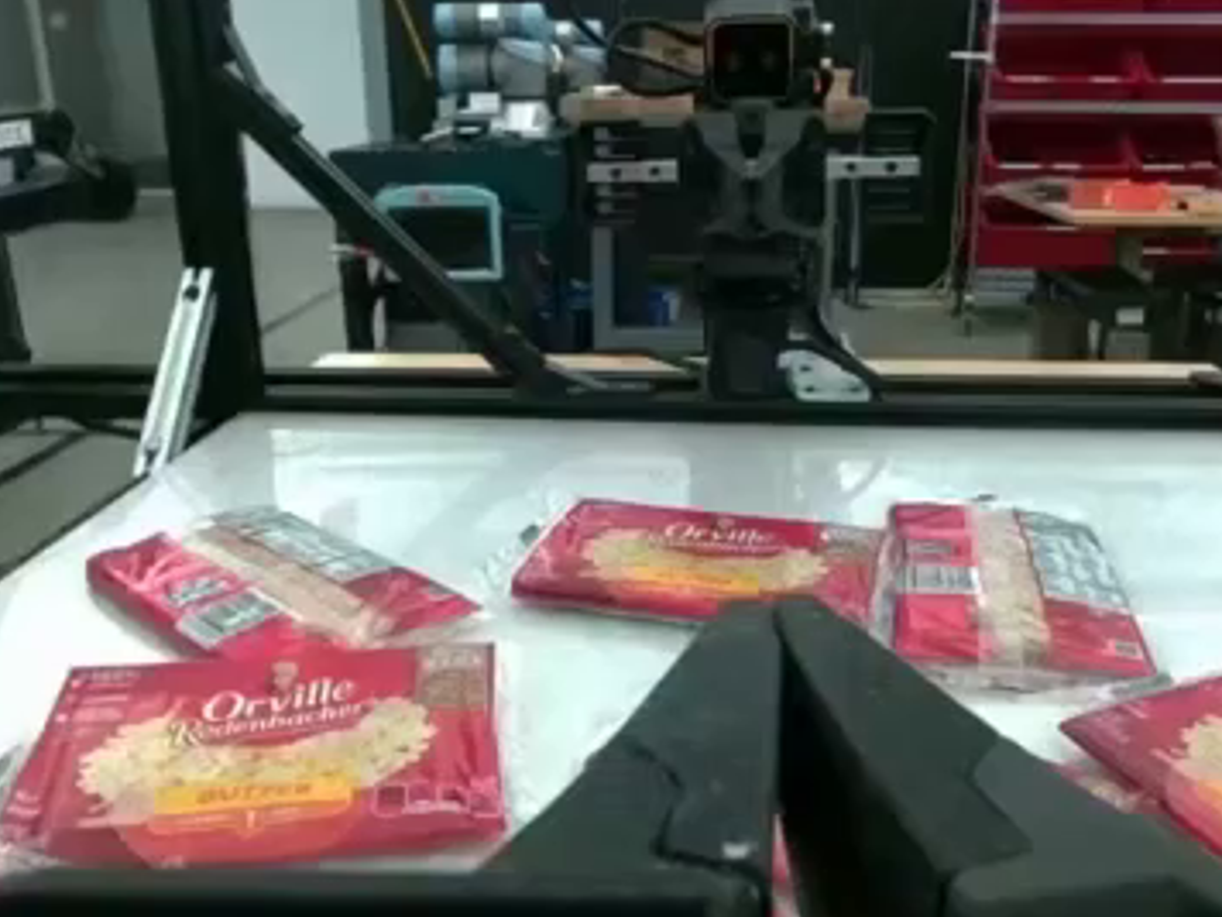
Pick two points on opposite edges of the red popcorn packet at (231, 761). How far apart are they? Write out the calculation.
True span ≈ 15.5 cm
Edge pixels: (20, 775), (496, 744)
Span in the image = √((496 − 20)² + (775 − 744)²) = 477 px
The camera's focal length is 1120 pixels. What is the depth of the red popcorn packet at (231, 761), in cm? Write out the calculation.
Depth = focal length × true span / span in the image = 1120 × 15.5 / 477 = 36.4 cm
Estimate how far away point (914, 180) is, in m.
0.601
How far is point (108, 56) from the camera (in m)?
4.040
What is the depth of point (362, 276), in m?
2.807
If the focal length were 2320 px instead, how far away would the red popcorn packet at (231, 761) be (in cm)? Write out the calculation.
Depth = focal length × true span / span in the image = 2320 × 15.5 / 477 = 75.4 cm
